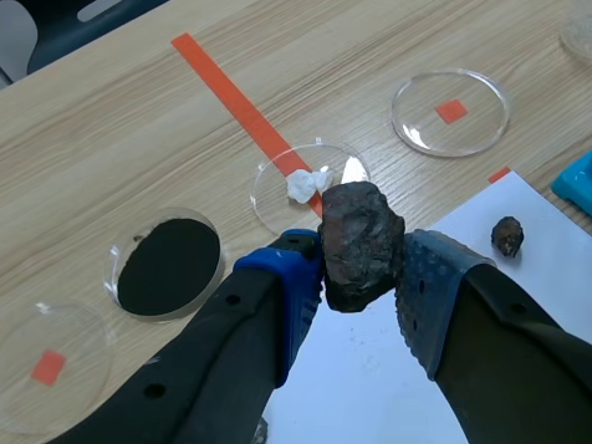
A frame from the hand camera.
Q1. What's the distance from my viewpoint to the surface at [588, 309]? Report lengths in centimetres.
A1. about 29 cm

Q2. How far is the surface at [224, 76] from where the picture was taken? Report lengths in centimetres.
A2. about 44 cm

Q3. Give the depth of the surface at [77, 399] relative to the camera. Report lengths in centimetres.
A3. about 30 cm

